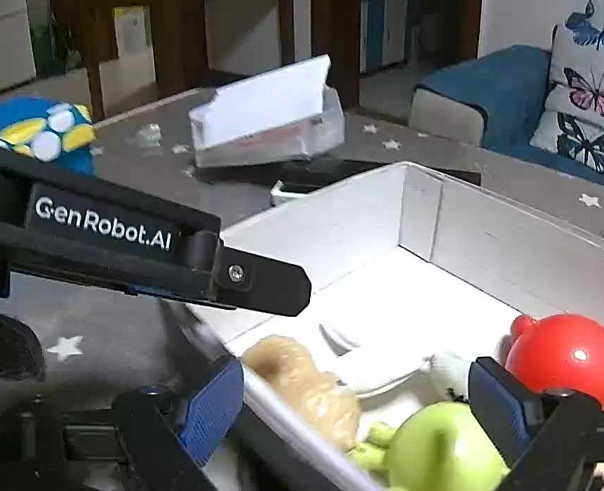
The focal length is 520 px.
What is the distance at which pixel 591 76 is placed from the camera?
1323 mm

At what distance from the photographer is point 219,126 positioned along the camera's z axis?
468 millimetres

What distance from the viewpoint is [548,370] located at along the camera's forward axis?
6.95 inches

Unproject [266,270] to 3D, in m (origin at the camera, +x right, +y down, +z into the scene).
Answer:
(-0.012, 0.008, 0.176)

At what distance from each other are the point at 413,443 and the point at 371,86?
3123mm

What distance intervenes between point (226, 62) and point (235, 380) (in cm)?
299.6

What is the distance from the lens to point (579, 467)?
0.212ft

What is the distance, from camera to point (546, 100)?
1.45 meters

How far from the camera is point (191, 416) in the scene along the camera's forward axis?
100 millimetres

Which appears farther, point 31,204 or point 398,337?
point 398,337

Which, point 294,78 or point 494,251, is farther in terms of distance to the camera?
point 294,78

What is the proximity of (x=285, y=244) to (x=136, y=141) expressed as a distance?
37.6cm

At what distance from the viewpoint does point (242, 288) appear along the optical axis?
0.17 metres

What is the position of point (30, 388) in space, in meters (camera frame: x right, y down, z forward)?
(-0.169, 0.087, 0.283)

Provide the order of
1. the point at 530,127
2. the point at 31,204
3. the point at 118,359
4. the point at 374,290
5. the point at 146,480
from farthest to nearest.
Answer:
the point at 530,127, the point at 374,290, the point at 118,359, the point at 31,204, the point at 146,480

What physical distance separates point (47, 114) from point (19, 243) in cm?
37.8

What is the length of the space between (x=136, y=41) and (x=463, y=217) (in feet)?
13.79

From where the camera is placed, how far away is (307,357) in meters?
0.24

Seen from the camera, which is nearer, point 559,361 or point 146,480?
point 146,480

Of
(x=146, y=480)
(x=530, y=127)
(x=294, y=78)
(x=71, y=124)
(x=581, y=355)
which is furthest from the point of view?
(x=530, y=127)

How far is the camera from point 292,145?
444 mm

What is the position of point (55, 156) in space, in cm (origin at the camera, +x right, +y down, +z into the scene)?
(-21.3, -7.4, 40.9)

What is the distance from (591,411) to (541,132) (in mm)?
1482
